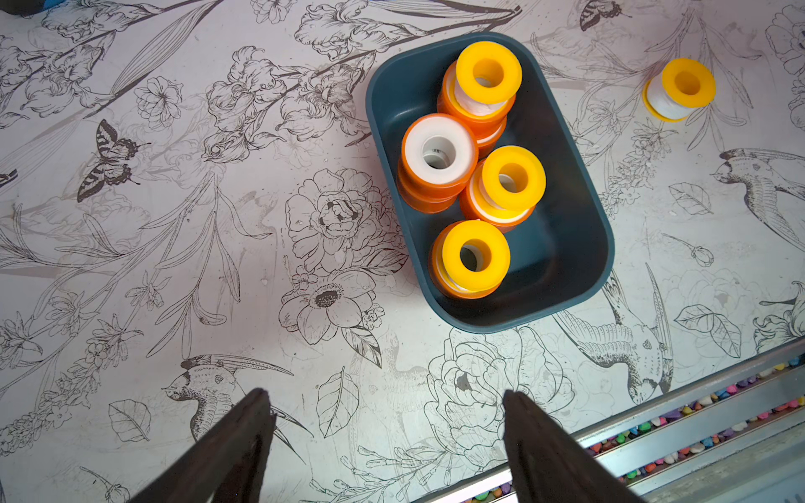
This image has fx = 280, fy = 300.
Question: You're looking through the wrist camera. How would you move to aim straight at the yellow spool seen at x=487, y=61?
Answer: Right 89 millimeters, then up 112 millimeters

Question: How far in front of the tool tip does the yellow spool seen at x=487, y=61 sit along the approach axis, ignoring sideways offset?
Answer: About 237 millimeters

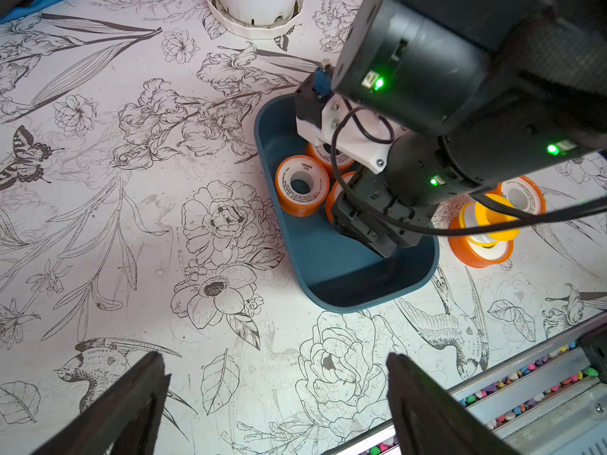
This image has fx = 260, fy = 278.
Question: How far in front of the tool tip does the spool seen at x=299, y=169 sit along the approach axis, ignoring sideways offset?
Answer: About 262 millimeters

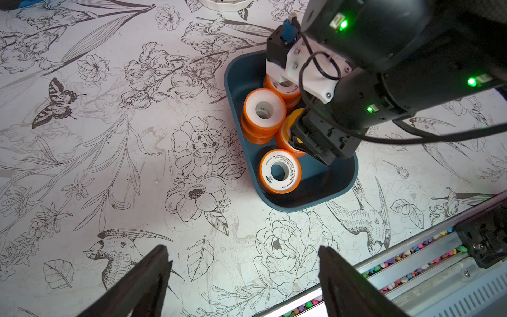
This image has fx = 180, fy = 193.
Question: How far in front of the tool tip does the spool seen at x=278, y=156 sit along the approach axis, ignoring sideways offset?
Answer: About 202 millimeters

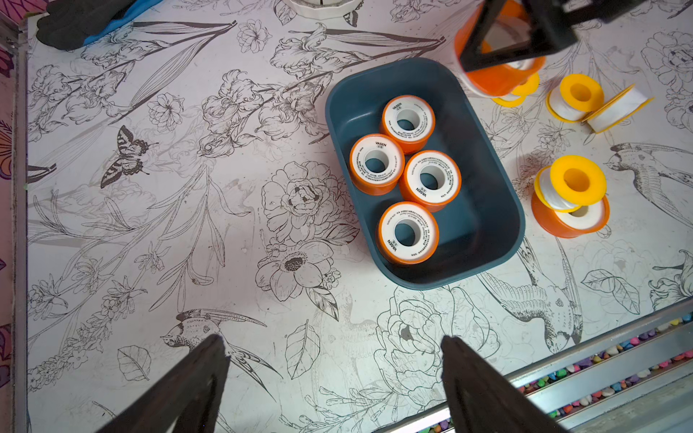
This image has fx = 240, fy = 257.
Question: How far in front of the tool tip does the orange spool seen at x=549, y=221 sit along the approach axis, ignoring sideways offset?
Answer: About 199 millimeters

